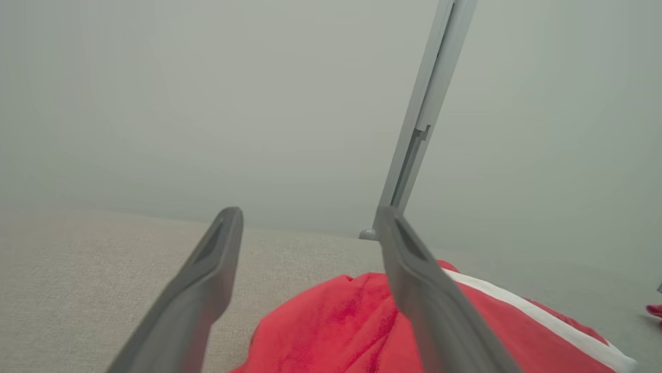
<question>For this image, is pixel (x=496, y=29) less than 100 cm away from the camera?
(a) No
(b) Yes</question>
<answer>b</answer>
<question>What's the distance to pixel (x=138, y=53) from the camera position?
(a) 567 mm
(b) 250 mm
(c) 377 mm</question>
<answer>a</answer>
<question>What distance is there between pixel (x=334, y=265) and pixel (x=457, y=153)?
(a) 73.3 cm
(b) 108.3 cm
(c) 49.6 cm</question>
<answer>c</answer>
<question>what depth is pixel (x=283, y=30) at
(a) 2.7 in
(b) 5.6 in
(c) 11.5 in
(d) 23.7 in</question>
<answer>d</answer>
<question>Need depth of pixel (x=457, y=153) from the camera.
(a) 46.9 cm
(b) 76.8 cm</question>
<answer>b</answer>
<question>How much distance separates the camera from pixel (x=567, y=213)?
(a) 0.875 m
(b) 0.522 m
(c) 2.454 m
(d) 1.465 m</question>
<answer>a</answer>
